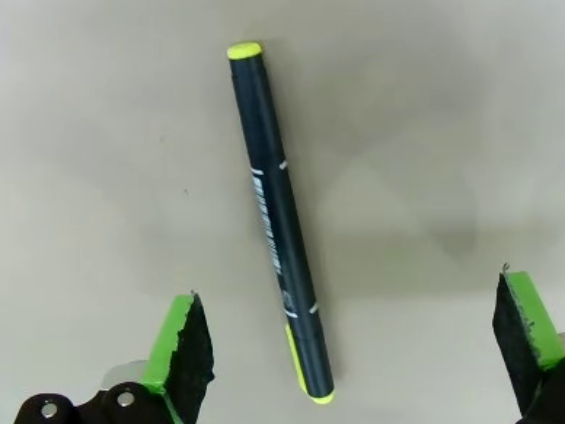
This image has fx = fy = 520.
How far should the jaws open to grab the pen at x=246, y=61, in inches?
0.4 inches
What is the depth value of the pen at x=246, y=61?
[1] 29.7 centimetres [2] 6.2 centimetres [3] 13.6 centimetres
3
